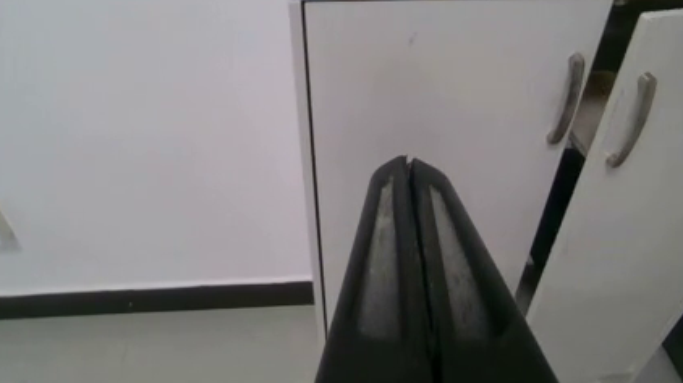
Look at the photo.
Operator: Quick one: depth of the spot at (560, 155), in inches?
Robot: 22.6 inches
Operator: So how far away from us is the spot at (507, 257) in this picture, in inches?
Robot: 26.9 inches
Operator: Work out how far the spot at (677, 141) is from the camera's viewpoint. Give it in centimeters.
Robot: 56.8 centimeters
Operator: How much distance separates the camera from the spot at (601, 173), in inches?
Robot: 23.4 inches
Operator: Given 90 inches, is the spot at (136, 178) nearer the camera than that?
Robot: yes
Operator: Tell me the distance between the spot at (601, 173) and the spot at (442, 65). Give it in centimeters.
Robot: 25.0 centimeters
